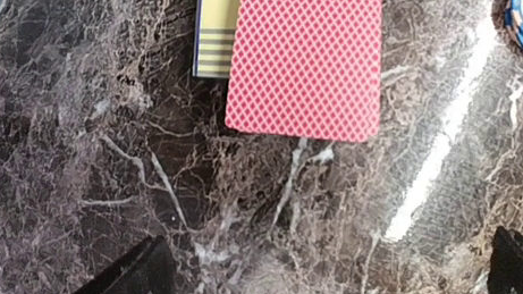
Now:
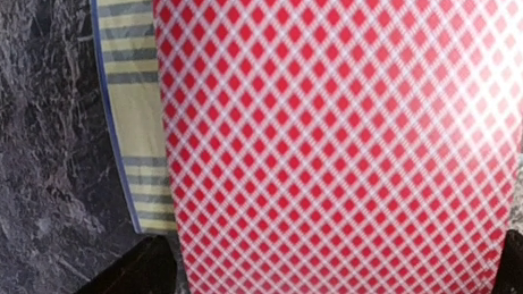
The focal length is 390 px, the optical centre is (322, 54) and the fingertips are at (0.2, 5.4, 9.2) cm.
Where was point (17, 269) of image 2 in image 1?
[54, 154]
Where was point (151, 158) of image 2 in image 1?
[221, 29]
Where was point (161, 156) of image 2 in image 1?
[228, 28]
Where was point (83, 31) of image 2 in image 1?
out of view
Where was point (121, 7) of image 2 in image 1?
out of view
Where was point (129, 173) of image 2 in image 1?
[202, 37]
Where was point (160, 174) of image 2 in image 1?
[221, 38]
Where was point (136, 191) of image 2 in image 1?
[203, 48]
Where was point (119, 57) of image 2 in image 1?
out of view
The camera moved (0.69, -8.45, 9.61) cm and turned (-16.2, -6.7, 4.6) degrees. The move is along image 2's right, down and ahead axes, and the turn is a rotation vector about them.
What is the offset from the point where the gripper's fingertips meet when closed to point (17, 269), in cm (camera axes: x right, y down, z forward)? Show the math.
In image 1: (54, 154)
Lens distortion: too large to triangulate
Depth by eye ≈ 12.0 cm
Right of the camera ≈ -13.9 cm
Down from the camera ≈ 9.8 cm
From the fingertips = (right, down, depth) − fingertips = (-13.9, 9.8, 12.0) − (0.2, 5.4, 9.2) = (-14.1, 4.4, 2.8) cm
Would the fingertips close on that exact spot? no
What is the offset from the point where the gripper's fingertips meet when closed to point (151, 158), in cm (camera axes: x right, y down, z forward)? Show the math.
In image 1: (221, 29)
Lens distortion: noticeable, but triangulation still works here
With the camera's turn undone = (221, 29) rotated by (16.2, 6.7, -4.6) degrees = (258, -78)
Parallax in y = -78 − 158 = -236 px
Pixels from centre = -78 − 54 = -132 px
Depth = (focal length × move down − pixels from centre × move ahead) ÷ parallax = (390 × (-8.45) − (-132) × 9.61) ÷ (-236) = (-3295.5 − (-1268.52)) ÷ (-236) = -2026.98 ÷ (-236) = 8.6 cm
Right of the camera ≈ -4.1 cm
Down from the camera ≈ 2.5 cm
From the fingertips = (right, down, depth) − fingertips = (-4.1, 2.5, 8.6) − (0.2, 5.4, 9.2) = (-4.3, -2.9, -0.6) cm
Would the fingertips close on that exact spot? no
